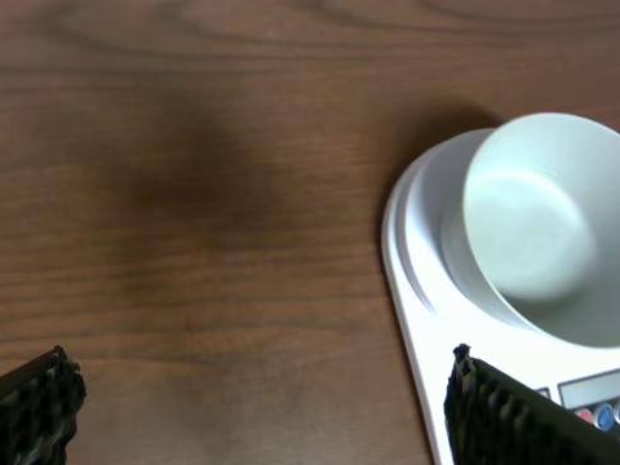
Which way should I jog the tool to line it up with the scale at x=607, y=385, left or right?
right
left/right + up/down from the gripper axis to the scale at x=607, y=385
20.4 centimetres right, 11.9 centimetres down
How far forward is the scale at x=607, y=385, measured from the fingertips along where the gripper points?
11.2 centimetres
